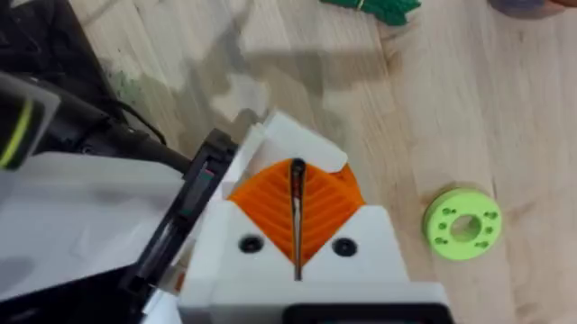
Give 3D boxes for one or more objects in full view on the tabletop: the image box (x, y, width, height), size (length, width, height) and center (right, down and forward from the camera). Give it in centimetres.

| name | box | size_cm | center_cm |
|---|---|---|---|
| green plastic object | [424, 188, 78, 72] | [9.1, 8.8, 2.1] | [20.6, 7.4, 39.8] |

